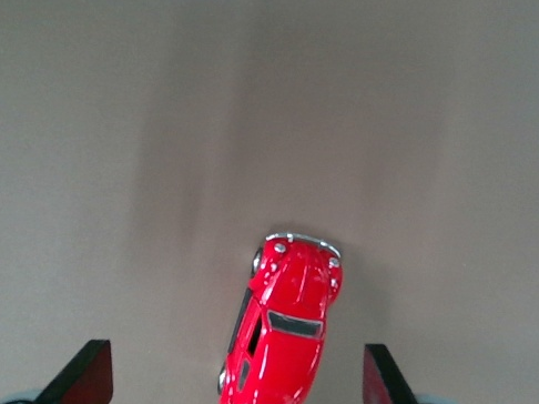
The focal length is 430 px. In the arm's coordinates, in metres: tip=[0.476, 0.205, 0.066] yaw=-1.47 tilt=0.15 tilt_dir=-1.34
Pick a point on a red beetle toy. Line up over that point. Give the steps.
Red beetle toy: pixel (280, 333)
Spot straight below the gripper: (230, 297)
Error right in the picture: about 0.020 m
Error up in the picture: about -0.007 m
Picture right, in the arm's axes = (cos(yaw), sin(yaw)) = (cos(-1.47), sin(-1.47)) = (0.101, -0.995)
Picture up, in the arm's axes = (-sin(yaw), cos(yaw)) = (0.995, 0.101)
Move = error right * picture right + error up * picture up = 0.020 * (0.101, -0.995) + (-0.007) * (0.995, 0.101) = (-0.005, -0.021) m
Goal = tip + move = (0.476, 0.205) + (-0.005, -0.021) = (0.471, 0.184) m
Length of the move = sqrt((-0.005)^2 + (-0.021)^2) = 0.022 m
Lined up to begin with (within 0.02 m)? 0.022 >= 0.02, so no
